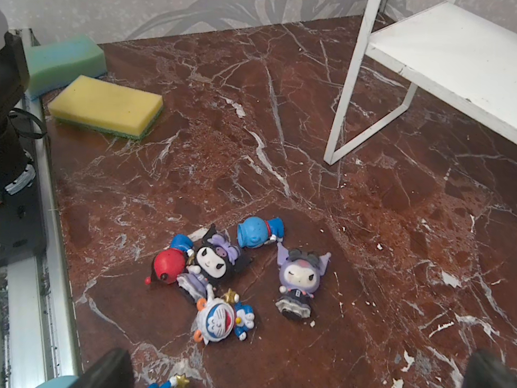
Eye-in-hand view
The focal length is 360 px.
the purple figurine at pixel (301,267) sideways distance from gripper ... 0.01 m to the right
fingertip plane to the purple figurine at pixel (301,267) ... 0.19 m
